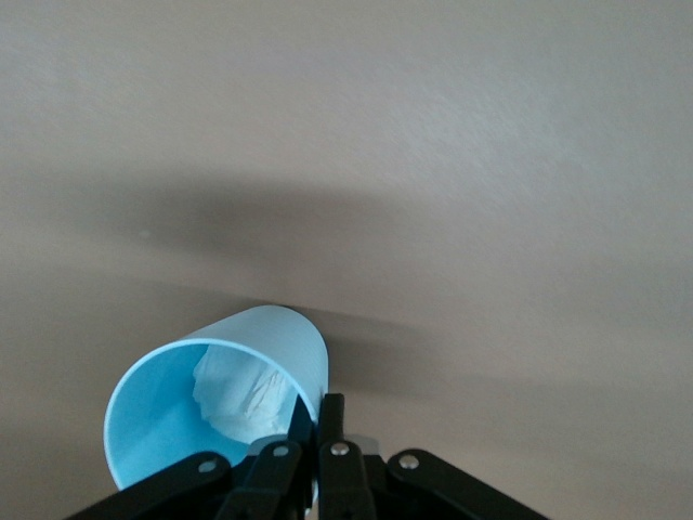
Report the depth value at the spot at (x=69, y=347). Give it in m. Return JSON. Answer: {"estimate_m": 0.224}
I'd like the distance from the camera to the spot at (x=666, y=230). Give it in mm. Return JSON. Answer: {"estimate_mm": 195}
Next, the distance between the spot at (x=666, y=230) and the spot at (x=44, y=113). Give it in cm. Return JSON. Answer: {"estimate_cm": 30.0}
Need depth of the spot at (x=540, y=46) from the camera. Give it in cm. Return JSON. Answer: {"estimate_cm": 18.2}
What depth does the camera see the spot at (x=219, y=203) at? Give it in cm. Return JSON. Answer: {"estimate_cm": 20.4}
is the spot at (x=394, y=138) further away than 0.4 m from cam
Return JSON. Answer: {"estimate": false}
